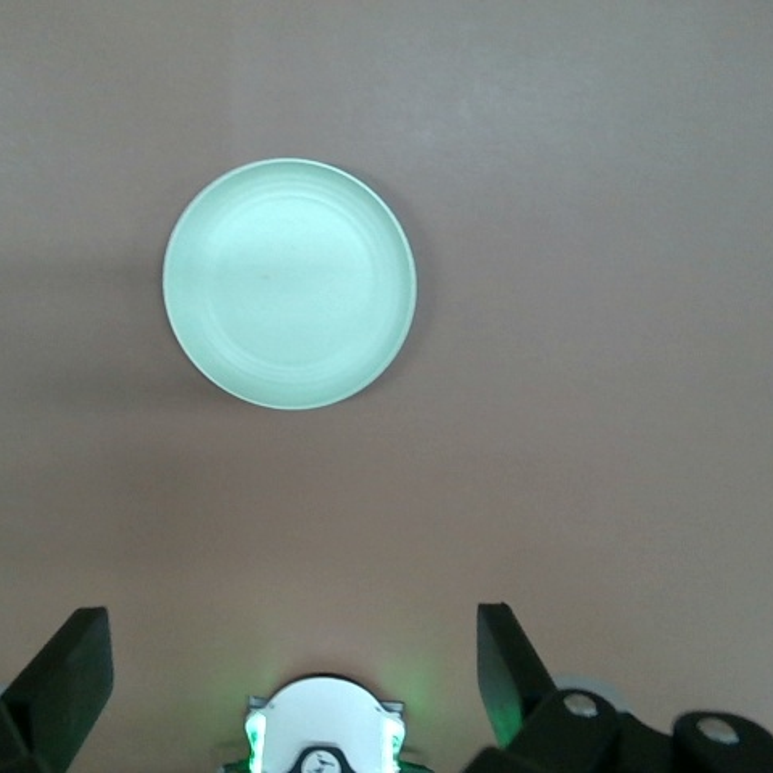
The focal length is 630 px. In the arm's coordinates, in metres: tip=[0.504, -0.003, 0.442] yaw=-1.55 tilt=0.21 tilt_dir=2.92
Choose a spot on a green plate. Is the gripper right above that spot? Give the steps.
Green plate: pixel (290, 285)
Where the gripper would land: (342, 306)
Gap right in the image ≈ -0.047 m
Gap up in the image ≈ 0.020 m
Image right, in the arm's axes = (cos(yaw), sin(yaw)) = (cos(-1.55), sin(-1.55)) = (0.021, -1.000)
Image up, in the arm's axes = (-sin(yaw), cos(yaw)) = (1.000, 0.021)
Move = gap right × image right + gap up × image up = -0.047 × (0.021, -1.000) + 0.020 × (1.000, 0.021) = (0.019, 0.047) m
Goal = tip + move = (0.504, -0.003) + (0.019, 0.047) = (0.523, 0.044) m
Length of the move = √(0.019² + 0.047²) = 0.051 m
Lined up (within 0.02 m)? 0.051 ≥ 0.02, so no
